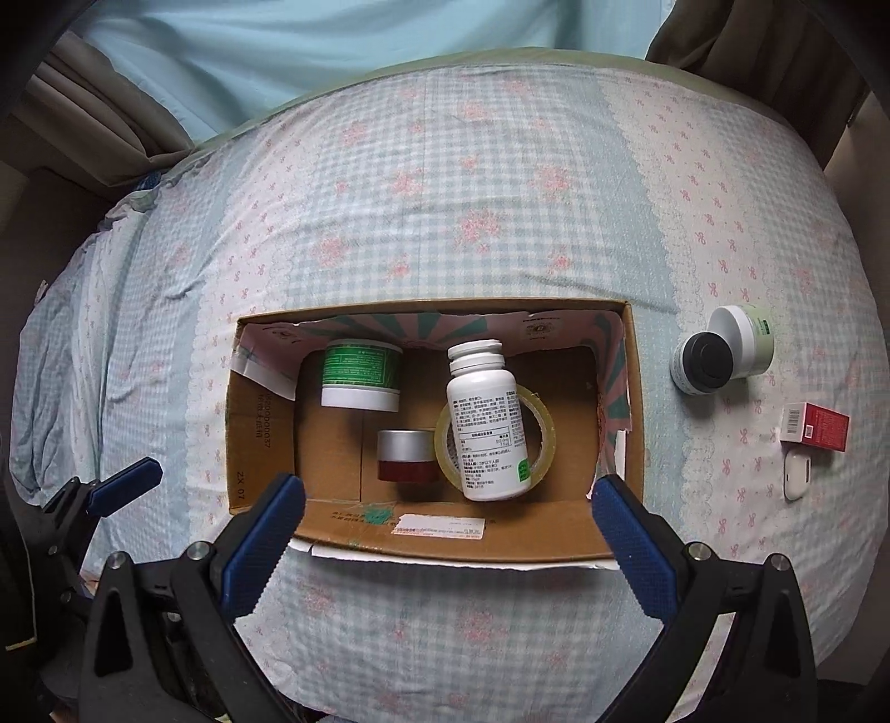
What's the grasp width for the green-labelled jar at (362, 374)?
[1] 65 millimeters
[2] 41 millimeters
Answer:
1
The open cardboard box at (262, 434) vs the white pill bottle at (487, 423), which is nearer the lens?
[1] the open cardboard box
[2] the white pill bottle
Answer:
2
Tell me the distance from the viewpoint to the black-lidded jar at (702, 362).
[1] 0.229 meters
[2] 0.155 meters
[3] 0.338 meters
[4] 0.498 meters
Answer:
1
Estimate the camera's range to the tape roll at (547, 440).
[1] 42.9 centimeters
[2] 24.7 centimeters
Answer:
2
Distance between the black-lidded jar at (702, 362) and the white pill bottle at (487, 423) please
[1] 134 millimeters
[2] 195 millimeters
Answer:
2
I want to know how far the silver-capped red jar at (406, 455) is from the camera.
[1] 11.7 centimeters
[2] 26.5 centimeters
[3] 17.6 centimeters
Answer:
2
